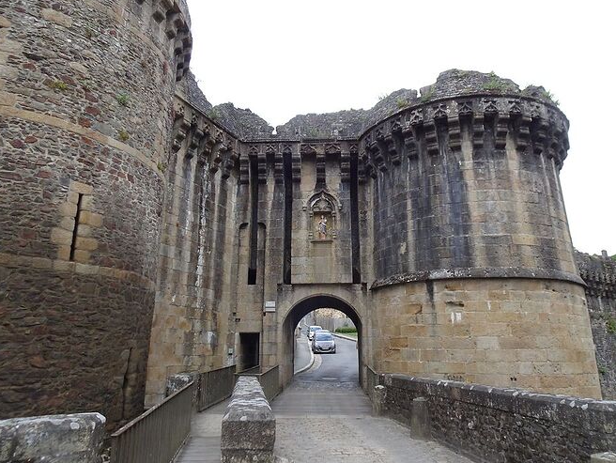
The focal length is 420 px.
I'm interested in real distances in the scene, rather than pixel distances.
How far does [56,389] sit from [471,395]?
20.1 ft

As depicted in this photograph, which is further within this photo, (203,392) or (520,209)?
(520,209)

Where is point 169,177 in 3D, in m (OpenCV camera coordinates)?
(-3.96, -1.53, 12.13)

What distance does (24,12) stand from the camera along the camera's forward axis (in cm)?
705

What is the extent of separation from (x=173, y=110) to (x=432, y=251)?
315 inches

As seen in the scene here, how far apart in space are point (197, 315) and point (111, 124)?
6.42 meters

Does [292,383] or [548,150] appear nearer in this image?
[548,150]

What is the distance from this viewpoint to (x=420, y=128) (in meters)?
12.4

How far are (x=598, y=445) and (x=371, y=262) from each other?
10.2m

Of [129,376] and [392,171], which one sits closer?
[129,376]

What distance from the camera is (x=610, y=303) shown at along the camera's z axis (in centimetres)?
2020

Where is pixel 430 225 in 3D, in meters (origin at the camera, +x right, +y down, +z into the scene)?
(3.43, -0.16, 11.84)

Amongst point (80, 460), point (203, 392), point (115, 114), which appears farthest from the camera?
point (203, 392)

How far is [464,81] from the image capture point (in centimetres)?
1237

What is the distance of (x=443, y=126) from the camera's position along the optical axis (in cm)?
1224

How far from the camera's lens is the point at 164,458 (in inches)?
198

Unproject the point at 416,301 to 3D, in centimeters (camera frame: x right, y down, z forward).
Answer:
(299, 194, 1165)

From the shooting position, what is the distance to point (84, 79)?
24.6ft

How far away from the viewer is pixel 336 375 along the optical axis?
19.0m

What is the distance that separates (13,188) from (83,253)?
138 centimetres

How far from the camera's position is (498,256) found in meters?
11.1

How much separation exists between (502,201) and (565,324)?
355 cm

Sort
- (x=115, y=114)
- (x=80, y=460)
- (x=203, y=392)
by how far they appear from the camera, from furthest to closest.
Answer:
(x=203, y=392) > (x=115, y=114) > (x=80, y=460)
